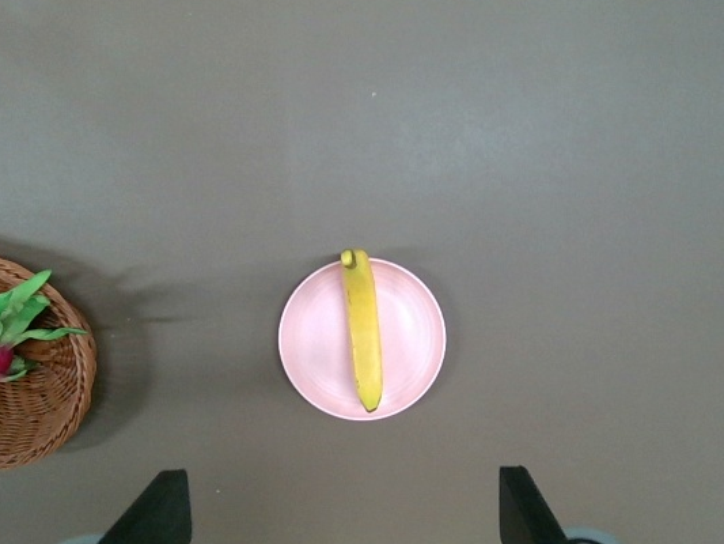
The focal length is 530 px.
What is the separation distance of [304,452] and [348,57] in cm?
48.0

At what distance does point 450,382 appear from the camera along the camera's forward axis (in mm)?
650

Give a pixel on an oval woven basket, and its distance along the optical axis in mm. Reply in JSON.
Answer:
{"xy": [38, 422], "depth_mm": 634}

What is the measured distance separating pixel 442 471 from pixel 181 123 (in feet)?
1.743

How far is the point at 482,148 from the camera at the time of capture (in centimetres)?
61.6

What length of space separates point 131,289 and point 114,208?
9.7 centimetres

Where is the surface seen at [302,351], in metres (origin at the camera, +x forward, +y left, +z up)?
(0.633, 0.071, -0.096)

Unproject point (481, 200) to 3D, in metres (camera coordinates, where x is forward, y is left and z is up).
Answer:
(0.623, -0.142, 0.084)

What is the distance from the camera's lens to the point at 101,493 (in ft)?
2.212

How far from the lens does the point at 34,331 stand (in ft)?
1.861

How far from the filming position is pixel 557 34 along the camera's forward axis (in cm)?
59.9

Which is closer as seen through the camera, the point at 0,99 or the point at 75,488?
the point at 0,99

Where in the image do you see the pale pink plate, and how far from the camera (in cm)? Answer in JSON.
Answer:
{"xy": [410, 352], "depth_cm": 63.5}

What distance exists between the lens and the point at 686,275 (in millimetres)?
628

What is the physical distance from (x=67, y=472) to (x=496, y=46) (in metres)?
0.742

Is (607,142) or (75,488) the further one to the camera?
(75,488)

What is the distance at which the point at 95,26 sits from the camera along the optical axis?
60.8 cm

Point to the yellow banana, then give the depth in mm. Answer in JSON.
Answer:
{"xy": [364, 328], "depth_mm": 600}

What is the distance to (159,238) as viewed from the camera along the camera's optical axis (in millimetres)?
635
